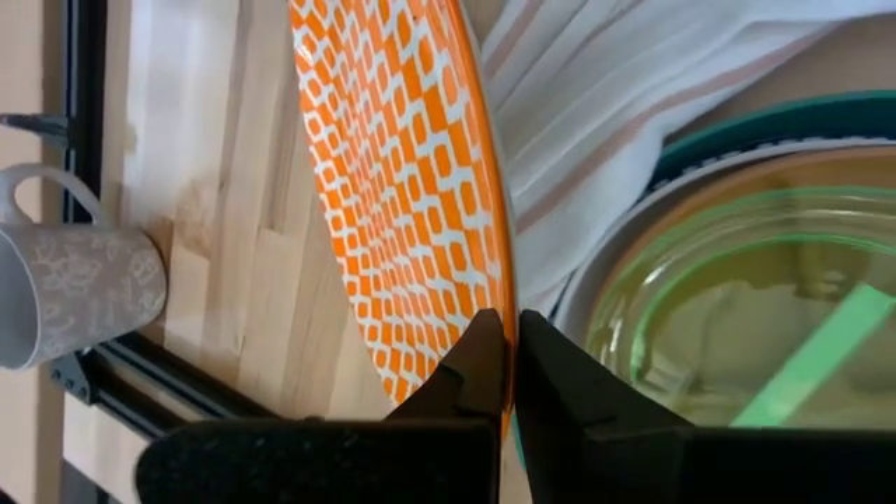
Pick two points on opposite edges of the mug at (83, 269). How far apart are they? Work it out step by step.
Physical span ≈ 12.0 cm
Edges: (83, 184), (83, 347)
Span in the image = 347 − 184 = 163 px
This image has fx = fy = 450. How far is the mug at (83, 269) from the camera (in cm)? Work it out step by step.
Depth = focal length × physical span / span in the image = 450 × 12.0 / 163 = 33.1 cm
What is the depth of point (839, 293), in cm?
16.5
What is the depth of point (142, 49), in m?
0.35
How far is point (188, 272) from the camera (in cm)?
36.3
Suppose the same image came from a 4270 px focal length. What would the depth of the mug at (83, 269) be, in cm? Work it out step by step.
Depth = focal length × physical span / span in the image = 4270 × 12.0 / 163 = 314.4 cm
